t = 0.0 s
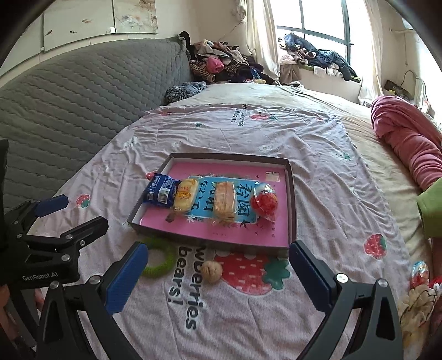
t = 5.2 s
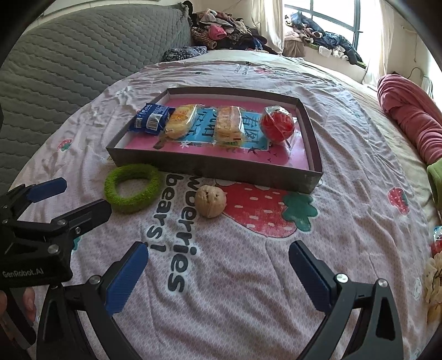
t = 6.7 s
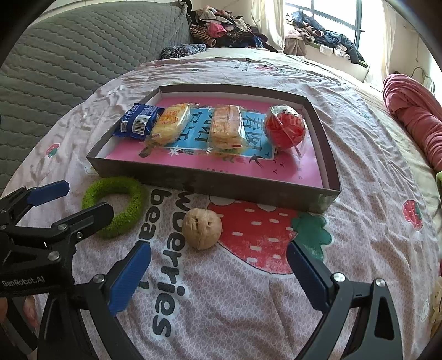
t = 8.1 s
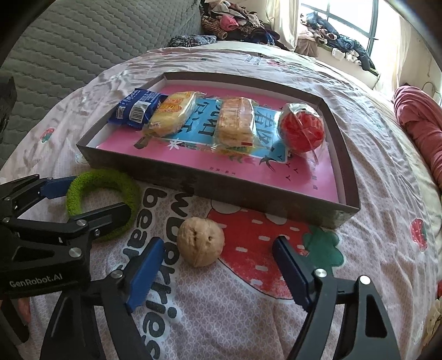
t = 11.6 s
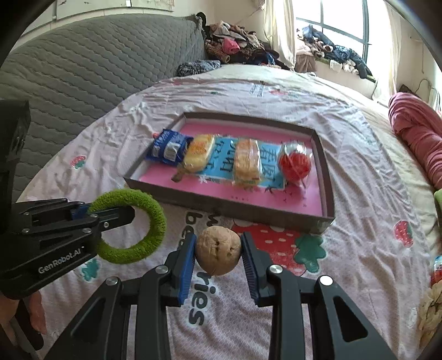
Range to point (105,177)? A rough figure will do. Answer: 0.28 m
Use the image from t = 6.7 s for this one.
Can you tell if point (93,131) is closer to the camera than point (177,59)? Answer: yes
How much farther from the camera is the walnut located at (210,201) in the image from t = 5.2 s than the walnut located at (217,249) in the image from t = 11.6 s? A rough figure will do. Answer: 0.06 m
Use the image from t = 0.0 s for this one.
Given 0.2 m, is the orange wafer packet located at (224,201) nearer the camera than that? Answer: no
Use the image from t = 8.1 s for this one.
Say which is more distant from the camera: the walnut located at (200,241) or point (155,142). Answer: point (155,142)
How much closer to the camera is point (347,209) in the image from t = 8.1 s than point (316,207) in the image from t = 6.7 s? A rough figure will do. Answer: 0.04 m
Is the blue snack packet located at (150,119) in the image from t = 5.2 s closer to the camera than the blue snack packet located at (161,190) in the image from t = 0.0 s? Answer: yes
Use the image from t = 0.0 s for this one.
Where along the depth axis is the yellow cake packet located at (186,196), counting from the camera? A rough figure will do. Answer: 0.32 m
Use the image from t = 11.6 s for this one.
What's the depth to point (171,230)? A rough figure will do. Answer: 0.21 m
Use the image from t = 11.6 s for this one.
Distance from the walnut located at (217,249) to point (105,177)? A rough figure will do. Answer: 0.29 m
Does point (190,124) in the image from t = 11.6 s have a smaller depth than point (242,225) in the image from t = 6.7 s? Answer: no
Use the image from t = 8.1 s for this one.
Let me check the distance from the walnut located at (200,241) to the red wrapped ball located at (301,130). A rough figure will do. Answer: 0.13 m
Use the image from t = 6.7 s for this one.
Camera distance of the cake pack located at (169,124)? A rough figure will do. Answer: 0.20 m
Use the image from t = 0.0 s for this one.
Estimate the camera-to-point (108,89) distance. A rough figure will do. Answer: 0.61 m
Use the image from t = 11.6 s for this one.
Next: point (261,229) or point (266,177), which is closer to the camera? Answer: point (261,229)
